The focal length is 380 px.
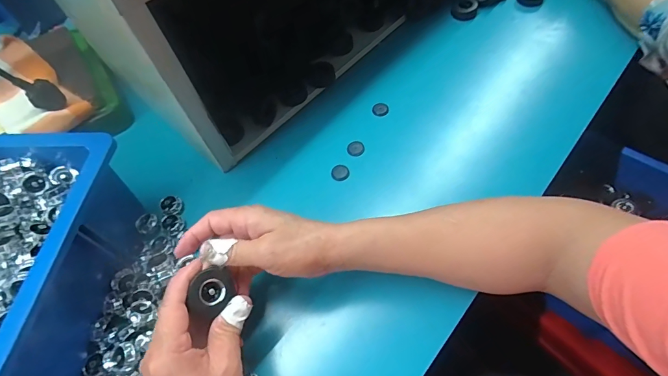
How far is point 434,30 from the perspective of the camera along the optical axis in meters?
0.60

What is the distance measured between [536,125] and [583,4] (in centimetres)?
30.2

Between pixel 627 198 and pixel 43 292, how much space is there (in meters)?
0.84

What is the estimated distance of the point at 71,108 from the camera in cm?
48.3

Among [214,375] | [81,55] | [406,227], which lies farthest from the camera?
[81,55]

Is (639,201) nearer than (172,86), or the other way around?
(172,86)

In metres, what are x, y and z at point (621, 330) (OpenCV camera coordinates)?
(0.193, 0.096, 0.253)

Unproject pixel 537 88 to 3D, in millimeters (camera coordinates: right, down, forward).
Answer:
(279, -136, 515)

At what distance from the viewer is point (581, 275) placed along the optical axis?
11.75 inches

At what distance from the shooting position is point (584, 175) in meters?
0.72

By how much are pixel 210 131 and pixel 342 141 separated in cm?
15.9

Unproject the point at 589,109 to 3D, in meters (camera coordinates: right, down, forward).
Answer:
(0.344, -0.106, 0.507)

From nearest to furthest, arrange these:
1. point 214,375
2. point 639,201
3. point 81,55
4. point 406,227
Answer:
1. point 214,375
2. point 406,227
3. point 81,55
4. point 639,201

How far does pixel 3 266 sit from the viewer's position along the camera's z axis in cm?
34.2

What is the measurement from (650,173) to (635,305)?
55.8cm

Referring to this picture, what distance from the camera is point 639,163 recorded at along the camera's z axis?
65.8cm

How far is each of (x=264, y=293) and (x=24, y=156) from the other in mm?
284

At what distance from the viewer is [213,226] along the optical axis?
0.33 m

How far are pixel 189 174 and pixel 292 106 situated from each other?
0.16m

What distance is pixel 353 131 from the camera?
0.49 m

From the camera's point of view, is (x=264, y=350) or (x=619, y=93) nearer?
(x=264, y=350)

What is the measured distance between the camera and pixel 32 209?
377 mm

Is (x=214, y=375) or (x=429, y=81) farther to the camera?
(x=429, y=81)
